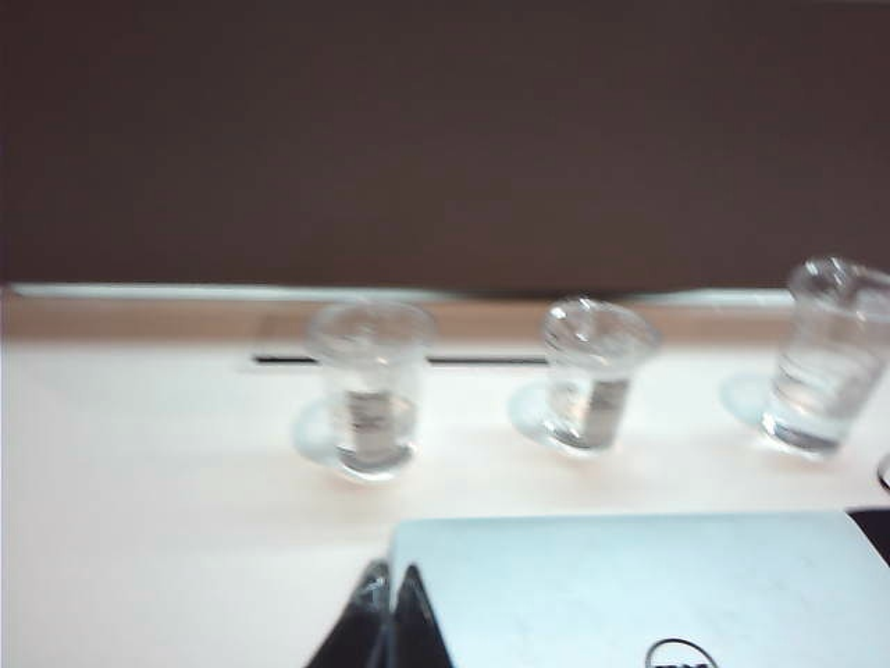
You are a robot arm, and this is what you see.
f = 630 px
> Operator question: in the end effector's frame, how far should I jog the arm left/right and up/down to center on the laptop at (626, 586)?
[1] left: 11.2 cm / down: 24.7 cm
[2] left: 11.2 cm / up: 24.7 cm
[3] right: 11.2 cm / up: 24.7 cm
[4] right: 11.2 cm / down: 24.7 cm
4
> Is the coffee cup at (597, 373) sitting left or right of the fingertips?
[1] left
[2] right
2
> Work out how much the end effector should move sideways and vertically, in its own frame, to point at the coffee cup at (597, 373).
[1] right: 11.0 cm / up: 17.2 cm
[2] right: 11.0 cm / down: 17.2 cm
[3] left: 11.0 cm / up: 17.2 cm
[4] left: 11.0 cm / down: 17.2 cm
2
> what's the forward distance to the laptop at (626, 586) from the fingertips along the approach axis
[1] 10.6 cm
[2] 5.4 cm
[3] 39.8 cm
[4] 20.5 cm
4
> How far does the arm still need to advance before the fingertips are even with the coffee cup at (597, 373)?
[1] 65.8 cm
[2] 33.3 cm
2
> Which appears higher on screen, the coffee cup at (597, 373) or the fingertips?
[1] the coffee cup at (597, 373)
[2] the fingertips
1
